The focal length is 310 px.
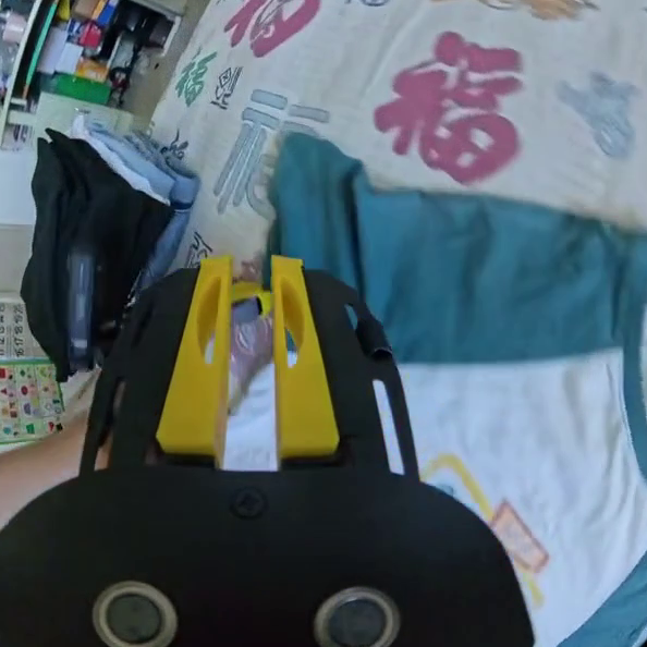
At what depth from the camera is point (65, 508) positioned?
0.125 ft

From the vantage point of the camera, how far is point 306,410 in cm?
7.0

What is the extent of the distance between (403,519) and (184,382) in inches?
2.22

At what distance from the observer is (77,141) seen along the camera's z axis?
0.277 metres

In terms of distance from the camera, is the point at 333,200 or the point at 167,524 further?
the point at 333,200

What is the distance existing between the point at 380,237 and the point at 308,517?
0.628 ft

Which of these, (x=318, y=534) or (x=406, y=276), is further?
(x=406, y=276)

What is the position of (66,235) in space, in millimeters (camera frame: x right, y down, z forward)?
(-279, -88, 245)

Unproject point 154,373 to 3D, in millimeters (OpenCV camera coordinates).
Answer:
(-42, 14, 69)

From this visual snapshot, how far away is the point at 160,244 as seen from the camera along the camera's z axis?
348 millimetres

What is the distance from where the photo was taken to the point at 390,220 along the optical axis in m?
0.207

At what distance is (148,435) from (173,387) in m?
0.014

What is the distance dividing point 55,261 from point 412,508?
0.380m

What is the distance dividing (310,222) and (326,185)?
3.2 centimetres

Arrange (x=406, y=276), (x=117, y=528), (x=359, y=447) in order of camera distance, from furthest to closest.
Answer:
(x=406, y=276), (x=359, y=447), (x=117, y=528)

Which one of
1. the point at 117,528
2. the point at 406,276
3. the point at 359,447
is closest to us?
the point at 117,528

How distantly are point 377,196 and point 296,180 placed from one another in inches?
3.03

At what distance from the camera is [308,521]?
1.93 inches

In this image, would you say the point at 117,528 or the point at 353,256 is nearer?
the point at 117,528

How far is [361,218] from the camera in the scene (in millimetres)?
210

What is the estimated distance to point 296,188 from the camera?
0.241 metres

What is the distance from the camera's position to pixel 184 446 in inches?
2.33

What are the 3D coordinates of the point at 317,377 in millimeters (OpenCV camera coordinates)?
(-1, 14, 77)
